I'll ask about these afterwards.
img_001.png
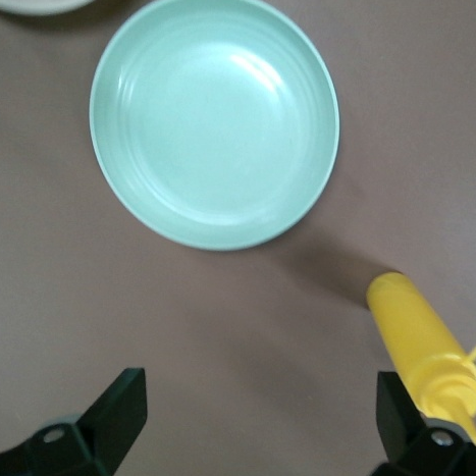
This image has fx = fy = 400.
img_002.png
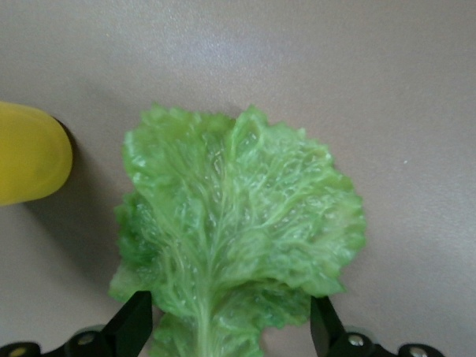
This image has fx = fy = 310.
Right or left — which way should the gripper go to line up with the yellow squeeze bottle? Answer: left
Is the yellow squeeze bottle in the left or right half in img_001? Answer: right
